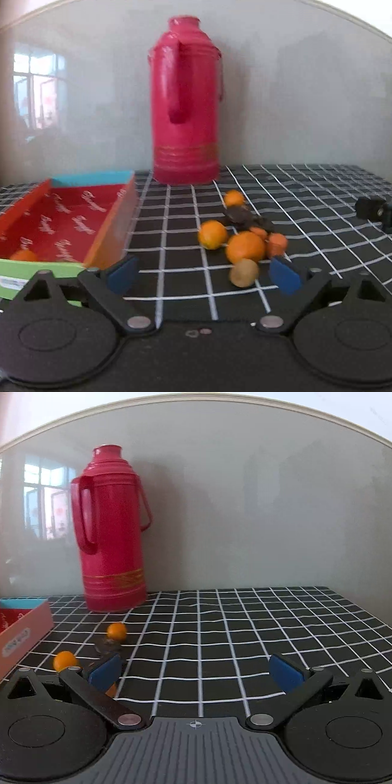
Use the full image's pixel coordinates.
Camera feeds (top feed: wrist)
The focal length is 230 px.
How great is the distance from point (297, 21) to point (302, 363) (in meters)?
0.753

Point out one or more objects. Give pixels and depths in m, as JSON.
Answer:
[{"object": "tall red thermos", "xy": [186, 102], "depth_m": 0.393}, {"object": "colourful box", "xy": [51, 217], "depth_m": 0.331}, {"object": "yellowish-brown round fruit", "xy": [244, 273], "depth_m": 0.192}]

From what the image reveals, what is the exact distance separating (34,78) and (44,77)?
3.7 centimetres

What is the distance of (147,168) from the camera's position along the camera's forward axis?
595 mm

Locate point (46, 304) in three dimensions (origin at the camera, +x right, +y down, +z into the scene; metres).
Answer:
(-0.053, 0.037, 0.059)

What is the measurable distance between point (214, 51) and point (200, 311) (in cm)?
44.3

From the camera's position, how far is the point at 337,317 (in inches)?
2.05

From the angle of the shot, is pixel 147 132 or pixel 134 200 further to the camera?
pixel 147 132

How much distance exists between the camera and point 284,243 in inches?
9.11

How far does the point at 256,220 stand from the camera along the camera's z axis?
10.89 inches

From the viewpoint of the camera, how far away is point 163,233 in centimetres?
29.6

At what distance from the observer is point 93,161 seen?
576 mm

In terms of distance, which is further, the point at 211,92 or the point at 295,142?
the point at 295,142

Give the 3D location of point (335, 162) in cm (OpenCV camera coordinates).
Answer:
(45.1, -11.4, 63.0)

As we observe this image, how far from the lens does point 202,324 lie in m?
0.058

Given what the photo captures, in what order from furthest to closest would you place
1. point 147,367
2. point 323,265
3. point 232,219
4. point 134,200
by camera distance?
point 134,200
point 232,219
point 323,265
point 147,367

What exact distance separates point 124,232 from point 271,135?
489mm

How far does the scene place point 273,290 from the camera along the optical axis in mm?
192
